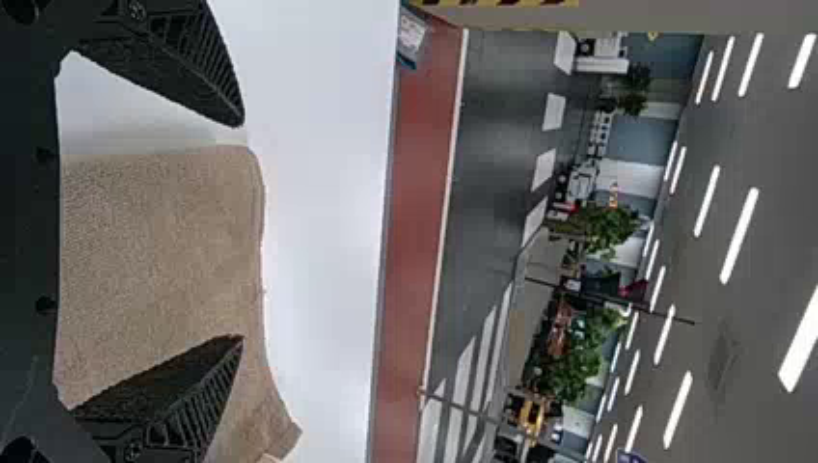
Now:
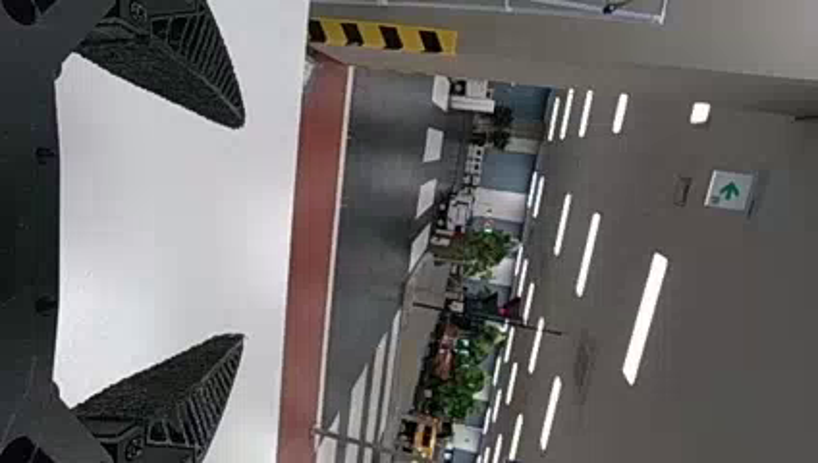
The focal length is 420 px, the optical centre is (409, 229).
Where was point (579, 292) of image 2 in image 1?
[723, 279]
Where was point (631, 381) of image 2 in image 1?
[790, 387]
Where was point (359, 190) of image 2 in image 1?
[471, 159]
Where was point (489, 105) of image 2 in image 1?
[621, 65]
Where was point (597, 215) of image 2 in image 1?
[754, 191]
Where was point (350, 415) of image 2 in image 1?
[455, 382]
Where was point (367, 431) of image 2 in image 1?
[472, 399]
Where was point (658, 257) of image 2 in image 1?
out of view
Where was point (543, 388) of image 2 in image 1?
[669, 382]
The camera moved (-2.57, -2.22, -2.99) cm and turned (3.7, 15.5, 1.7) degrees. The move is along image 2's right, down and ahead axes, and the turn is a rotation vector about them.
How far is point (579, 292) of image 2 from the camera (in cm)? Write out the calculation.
Same point in image 1: (723, 279)
Lens distortion: small
Corrected for the turn = (723, 279) rotated by (-3.7, -15.5, -1.7) degrees = (576, 291)
Disparity in x = 576 - 579 = -3 px, too small to triangulate
Depth by eye ≈ 616.0 cm
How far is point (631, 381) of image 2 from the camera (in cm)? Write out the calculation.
Same point in image 1: (790, 387)
Lens distortion: small
Corrected for the turn = (790, 387) rotated by (-3.7, -15.5, -1.7) degrees = (630, 380)
Disparity in x = 630 - 631 = -1 px, too small to triangulate
Depth by eye ≈ 384.9 cm
